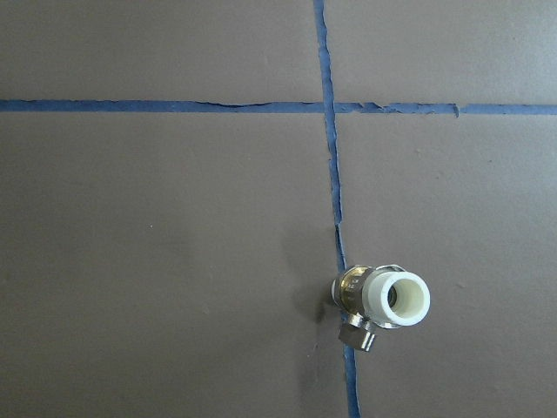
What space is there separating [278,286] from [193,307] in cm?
6.9

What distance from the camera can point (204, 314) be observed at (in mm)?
317

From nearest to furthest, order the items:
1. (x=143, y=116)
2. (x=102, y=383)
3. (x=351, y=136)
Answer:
(x=102, y=383) → (x=143, y=116) → (x=351, y=136)

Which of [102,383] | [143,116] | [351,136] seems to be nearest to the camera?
[102,383]

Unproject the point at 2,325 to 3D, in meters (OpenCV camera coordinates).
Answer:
(-0.201, 0.083, 0.292)

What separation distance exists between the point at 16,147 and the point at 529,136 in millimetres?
456

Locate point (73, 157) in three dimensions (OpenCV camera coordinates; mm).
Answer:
(-162, -43, 318)

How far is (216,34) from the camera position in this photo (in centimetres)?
35.5

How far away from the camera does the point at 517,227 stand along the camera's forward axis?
377mm

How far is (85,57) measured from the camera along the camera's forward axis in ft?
1.09

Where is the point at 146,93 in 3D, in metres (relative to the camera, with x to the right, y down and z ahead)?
(-0.110, -0.098, 0.336)

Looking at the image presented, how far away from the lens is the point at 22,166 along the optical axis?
0.31 metres

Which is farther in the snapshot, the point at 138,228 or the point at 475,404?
the point at 475,404

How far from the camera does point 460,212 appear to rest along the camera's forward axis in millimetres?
369

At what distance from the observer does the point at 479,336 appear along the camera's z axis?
354mm

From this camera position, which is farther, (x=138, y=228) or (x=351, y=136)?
(x=351, y=136)

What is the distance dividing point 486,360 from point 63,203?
374 millimetres

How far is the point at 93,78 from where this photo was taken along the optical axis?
1.083 feet

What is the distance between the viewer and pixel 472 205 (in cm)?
37.2

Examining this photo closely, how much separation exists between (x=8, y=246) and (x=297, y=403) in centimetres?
25.0

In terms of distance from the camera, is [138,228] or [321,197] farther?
[321,197]

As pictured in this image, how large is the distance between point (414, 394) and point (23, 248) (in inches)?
13.01

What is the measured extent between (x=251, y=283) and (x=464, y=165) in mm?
225
